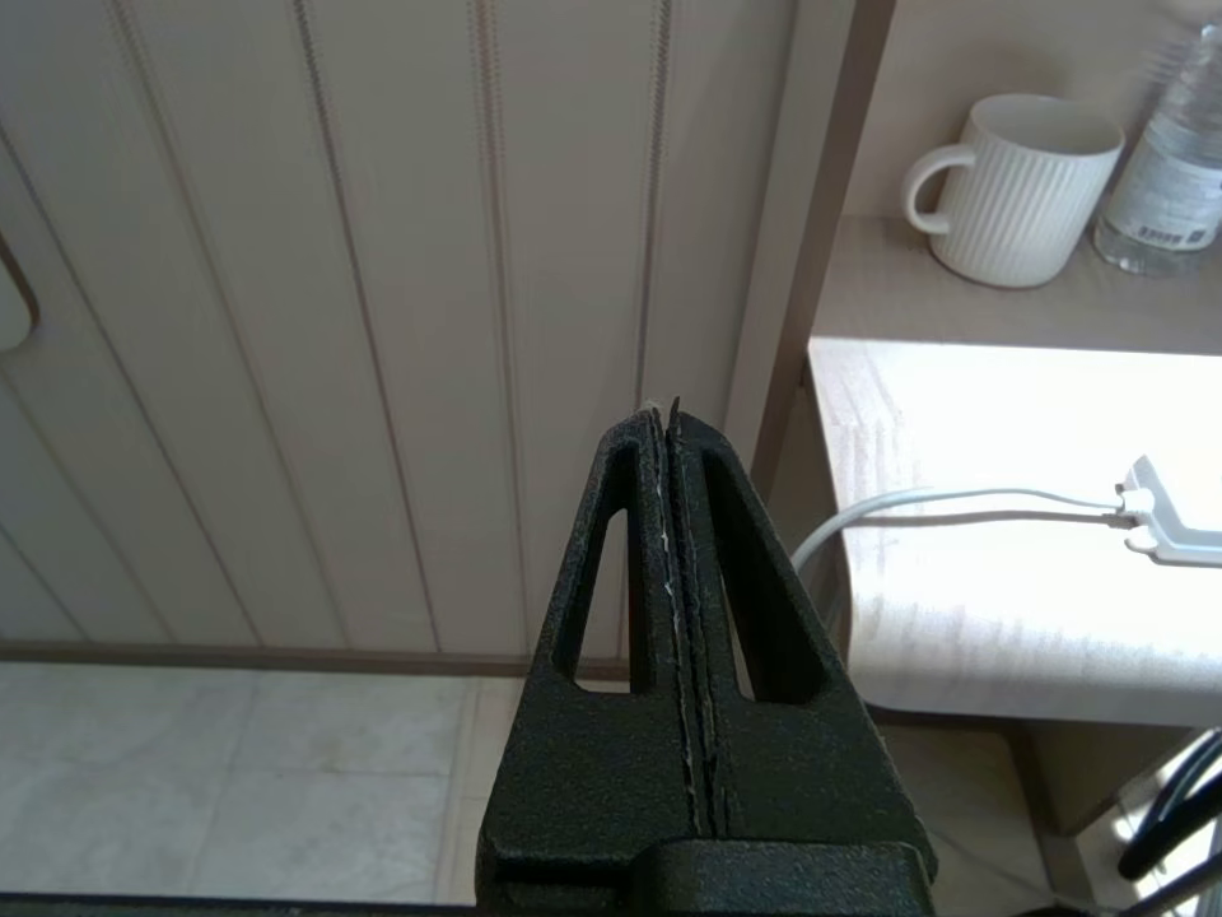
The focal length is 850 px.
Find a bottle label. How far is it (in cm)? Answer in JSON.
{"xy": [1174, 199], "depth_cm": 57.6}
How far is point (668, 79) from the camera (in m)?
0.634
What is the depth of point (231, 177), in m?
0.702
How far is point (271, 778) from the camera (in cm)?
115.8
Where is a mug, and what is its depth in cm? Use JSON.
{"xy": [1031, 161], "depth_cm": 53.5}
